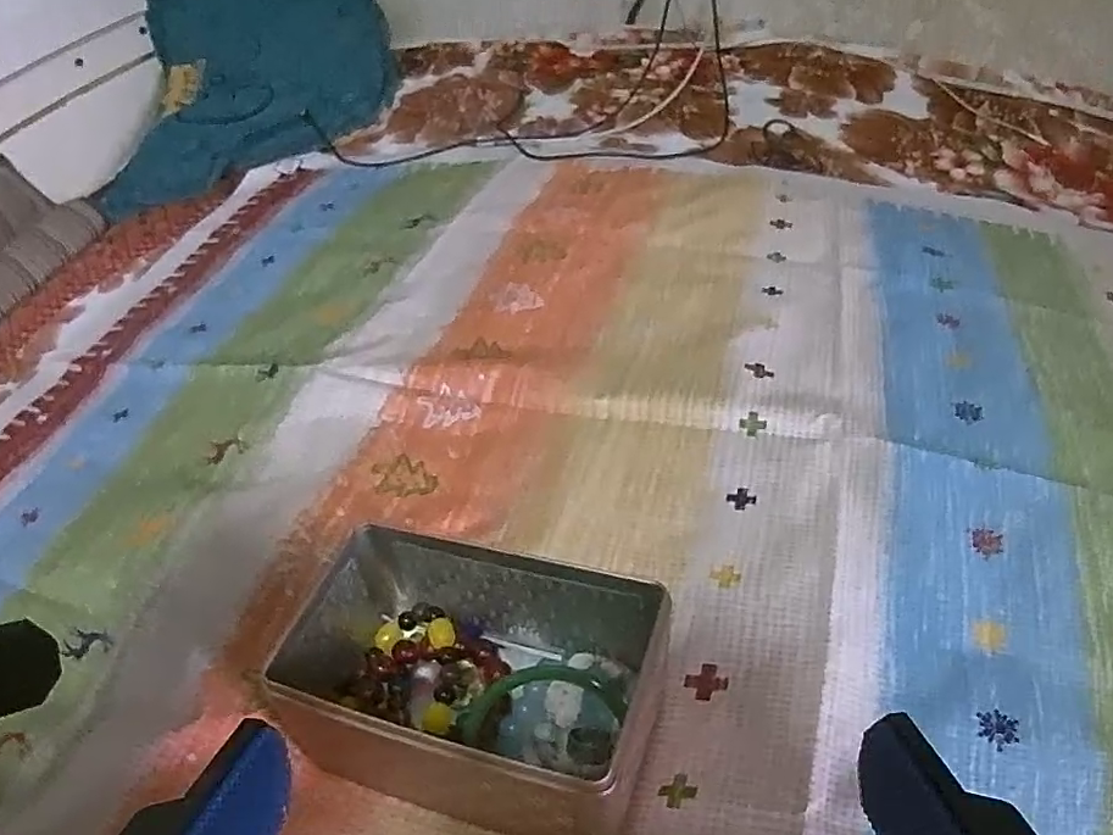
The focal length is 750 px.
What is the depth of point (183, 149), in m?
0.796
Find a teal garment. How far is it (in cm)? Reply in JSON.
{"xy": [287, 44], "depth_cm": 86.9}
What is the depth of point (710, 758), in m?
0.298
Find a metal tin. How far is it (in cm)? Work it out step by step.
Position in the image: (544, 605)
Opposite edges: (431, 808), (496, 551)
Size in pixels = √((496 − 431)² + (808 − 551)²) = 265 px
Physical size ≈ 10.7 cm
Depth = focal length × physical size / size in pixels = 750 × 10.7 / 265 = 30.3 cm
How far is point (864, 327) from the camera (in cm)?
50.3
